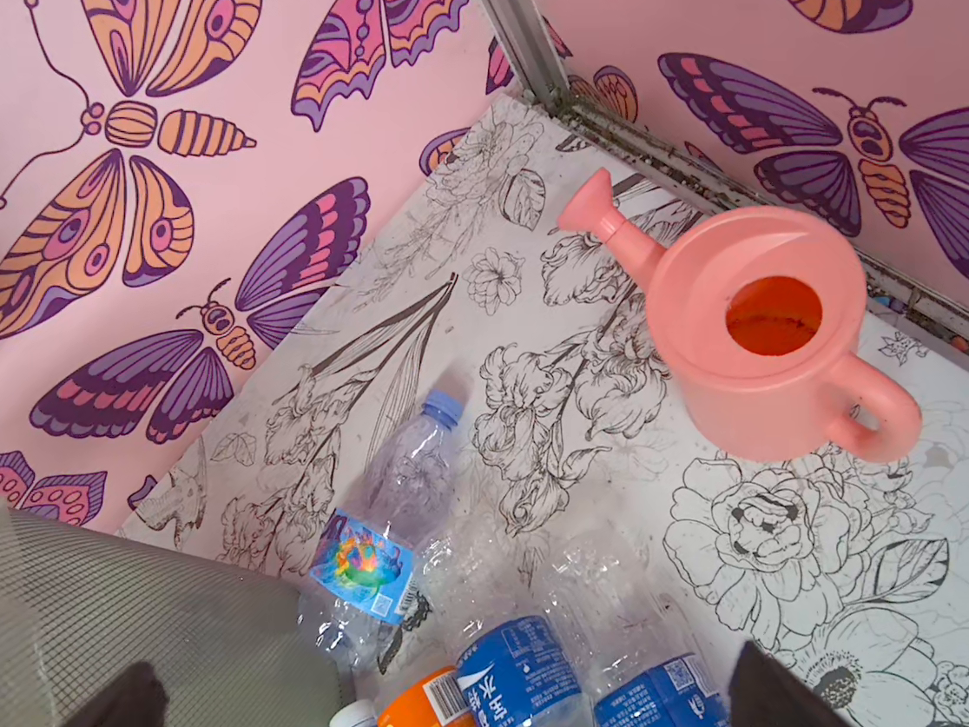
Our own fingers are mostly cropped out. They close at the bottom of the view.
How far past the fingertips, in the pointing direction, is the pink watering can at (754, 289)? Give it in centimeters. Around 21.3 centimeters forward.
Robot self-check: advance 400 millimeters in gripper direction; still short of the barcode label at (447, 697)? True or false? false
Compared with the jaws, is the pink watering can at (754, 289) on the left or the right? Right!
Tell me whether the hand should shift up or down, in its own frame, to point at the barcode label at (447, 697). Go down.
